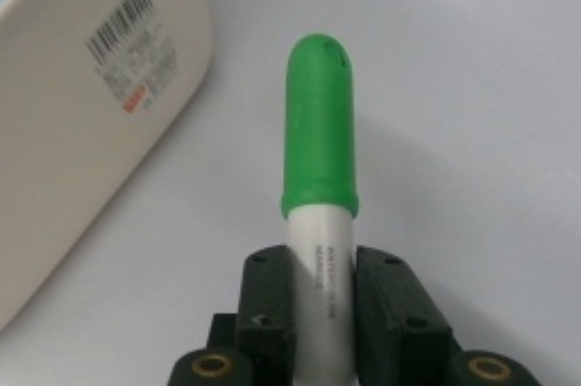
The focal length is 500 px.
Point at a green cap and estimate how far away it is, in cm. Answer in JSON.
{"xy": [321, 164], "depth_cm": 10.5}
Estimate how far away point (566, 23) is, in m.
0.18
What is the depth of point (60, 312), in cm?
17.6
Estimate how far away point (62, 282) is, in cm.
17.9
